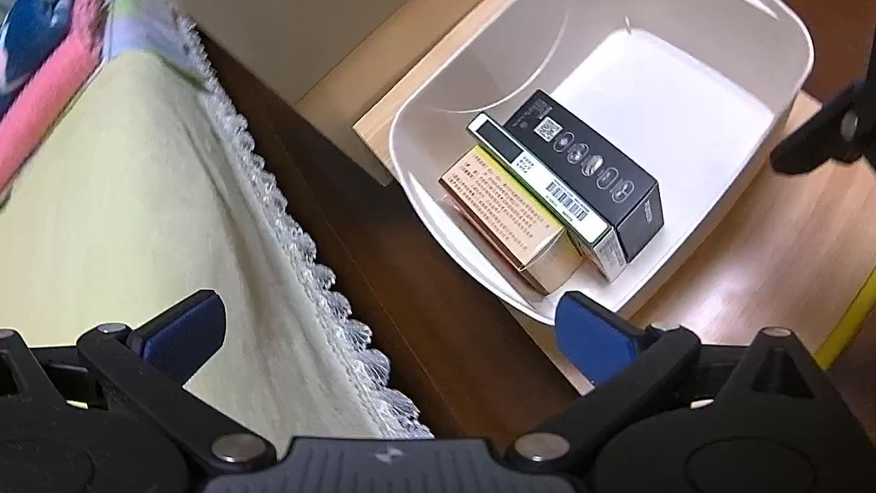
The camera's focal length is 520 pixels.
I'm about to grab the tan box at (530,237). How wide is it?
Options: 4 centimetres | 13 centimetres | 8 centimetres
4 centimetres
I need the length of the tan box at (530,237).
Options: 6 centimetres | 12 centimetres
12 centimetres
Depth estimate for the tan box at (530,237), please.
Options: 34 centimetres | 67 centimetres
34 centimetres
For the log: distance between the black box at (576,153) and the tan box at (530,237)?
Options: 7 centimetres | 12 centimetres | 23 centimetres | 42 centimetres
7 centimetres
